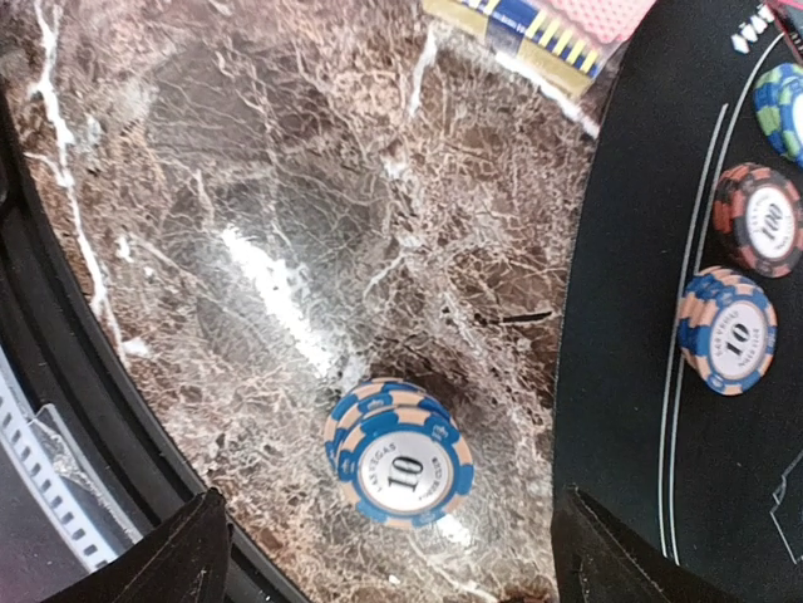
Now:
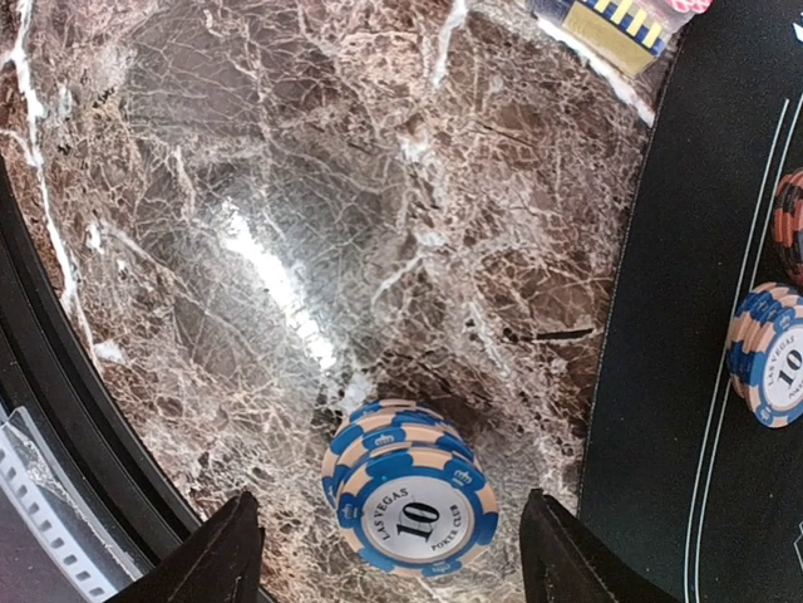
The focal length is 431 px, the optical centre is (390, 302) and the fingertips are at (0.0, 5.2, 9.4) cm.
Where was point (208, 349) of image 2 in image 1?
[226, 341]
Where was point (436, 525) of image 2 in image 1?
[420, 477]
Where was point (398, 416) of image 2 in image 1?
[386, 385]
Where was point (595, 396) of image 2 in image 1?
[557, 370]
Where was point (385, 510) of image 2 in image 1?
[377, 464]
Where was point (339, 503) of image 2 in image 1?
[338, 460]
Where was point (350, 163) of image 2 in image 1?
[343, 182]
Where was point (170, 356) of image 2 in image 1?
[191, 348]
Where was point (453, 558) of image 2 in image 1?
[437, 508]
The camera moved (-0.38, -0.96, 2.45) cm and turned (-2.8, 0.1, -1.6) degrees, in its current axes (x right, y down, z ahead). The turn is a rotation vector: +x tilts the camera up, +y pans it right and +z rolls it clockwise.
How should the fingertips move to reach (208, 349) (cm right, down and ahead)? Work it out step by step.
Same point in image 1: (226, 341)
Lens distortion: small
With the camera's turn undone = (226, 341) rotated by (2.8, -0.1, 1.6) degrees = (225, 315)
Shift in y = 315 - 349 = -34 px
Pixels from centre = 315 - 302 = 13 px
Depth = (focal length · move down - pixels from centre · move ahead) / shift = (431 · (-0.96) - 13 · 2.45) / (-34) = (-413.76 - 31.85) / (-34) = -445.61 / (-34) = 13.1 cm
Right of the camera ≈ -5.9 cm
Down from the camera ≈ 1.5 cm
Offset = (right, down, depth) - fingertips = (-5.9, 1.5, 13.1) - (0.0, 5.2, 9.4) = (-5.9, -3.7, 3.7) cm
Between the fingers? no
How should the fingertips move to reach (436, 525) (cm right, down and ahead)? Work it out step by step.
Same point in image 1: (420, 477)
Lens distortion: too large to triangulate
Estimated depth ≈ 9.5 cm
Right of the camera ≈ 1.1 cm
Down from the camera ≈ 5.4 cm
Offset = (right, down, depth) - fingertips = (1.1, 5.4, 9.5) - (0.0, 5.2, 9.4) = (1.1, 0.2, 0.1) cm
Between the fingers? yes
